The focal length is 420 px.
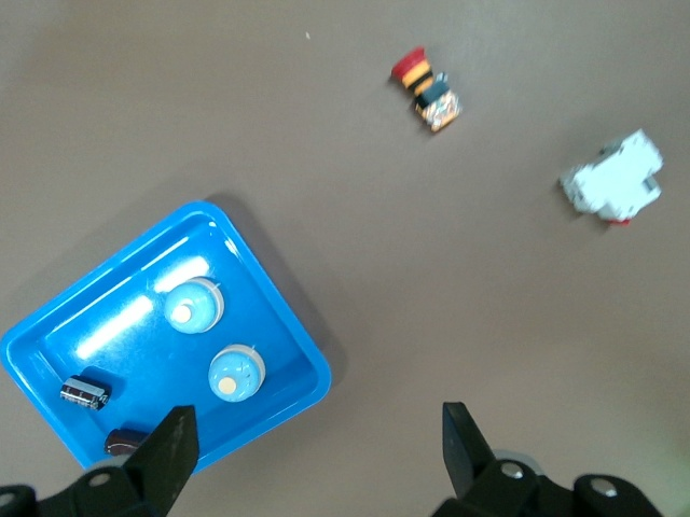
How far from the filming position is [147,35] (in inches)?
17.59

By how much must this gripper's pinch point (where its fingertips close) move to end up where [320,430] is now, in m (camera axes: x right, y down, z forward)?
(-0.022, 0.149, 0.346)

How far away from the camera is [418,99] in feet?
1.369

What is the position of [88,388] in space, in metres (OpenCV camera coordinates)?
(-0.305, 0.151, 0.487)

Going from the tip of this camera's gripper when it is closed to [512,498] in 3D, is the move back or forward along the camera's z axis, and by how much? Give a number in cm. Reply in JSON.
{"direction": "back", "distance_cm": 7.0}

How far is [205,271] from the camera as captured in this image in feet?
1.586

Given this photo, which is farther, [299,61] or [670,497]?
[670,497]

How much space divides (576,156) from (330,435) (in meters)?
0.425

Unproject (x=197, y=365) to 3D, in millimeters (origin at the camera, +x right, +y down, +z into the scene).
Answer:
(-181, 128, 503)

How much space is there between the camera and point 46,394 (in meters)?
0.491

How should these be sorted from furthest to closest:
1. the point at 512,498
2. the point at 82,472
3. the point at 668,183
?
1. the point at 82,472
2. the point at 668,183
3. the point at 512,498

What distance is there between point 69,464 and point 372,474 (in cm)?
39.4

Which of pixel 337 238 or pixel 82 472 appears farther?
pixel 82 472

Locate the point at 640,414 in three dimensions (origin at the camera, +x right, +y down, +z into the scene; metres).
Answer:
(0.342, 0.180, 0.481)

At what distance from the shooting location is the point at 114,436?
0.493m

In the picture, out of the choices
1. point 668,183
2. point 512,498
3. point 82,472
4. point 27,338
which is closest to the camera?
point 512,498

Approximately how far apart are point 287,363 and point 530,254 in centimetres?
30.5

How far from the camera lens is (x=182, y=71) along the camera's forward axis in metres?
0.450

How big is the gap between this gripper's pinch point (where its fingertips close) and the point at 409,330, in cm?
32.9

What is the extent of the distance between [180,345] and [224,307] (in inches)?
2.93

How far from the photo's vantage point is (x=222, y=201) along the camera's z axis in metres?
0.471

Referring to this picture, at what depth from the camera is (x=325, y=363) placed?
46.2cm

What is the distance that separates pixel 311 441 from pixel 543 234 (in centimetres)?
36.7

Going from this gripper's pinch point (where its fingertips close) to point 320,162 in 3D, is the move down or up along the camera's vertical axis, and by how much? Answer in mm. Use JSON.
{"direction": "up", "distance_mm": 167}

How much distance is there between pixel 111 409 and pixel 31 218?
0.252m

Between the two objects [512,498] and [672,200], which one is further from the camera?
[672,200]

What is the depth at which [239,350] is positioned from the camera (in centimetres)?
48.1
